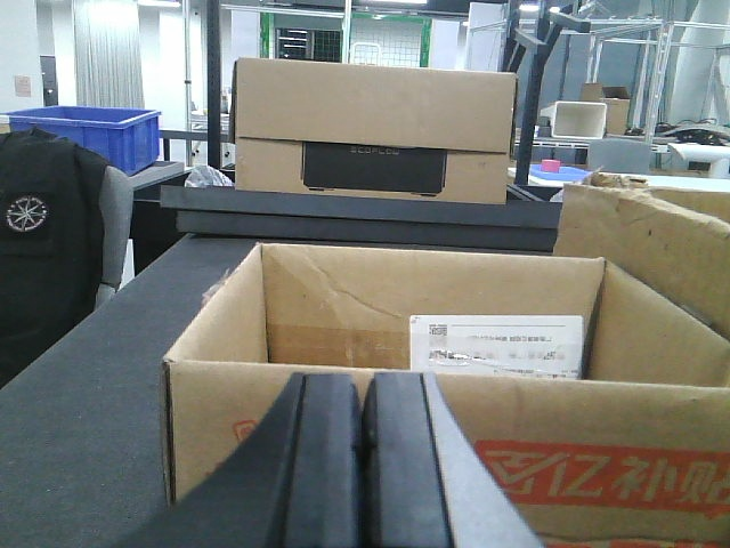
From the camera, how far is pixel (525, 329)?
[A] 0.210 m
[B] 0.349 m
[B] 0.349 m
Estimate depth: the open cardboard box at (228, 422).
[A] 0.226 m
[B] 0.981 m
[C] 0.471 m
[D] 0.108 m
[A] 0.226 m
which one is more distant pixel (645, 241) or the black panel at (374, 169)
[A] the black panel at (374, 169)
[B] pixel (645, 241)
[A] the black panel at (374, 169)
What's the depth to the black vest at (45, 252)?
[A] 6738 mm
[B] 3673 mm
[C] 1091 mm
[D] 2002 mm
[C] 1091 mm
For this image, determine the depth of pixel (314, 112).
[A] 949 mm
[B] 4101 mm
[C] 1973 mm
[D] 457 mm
[A] 949 mm
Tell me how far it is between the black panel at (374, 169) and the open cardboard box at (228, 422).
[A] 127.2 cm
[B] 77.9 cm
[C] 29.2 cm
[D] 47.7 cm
[B] 77.9 cm
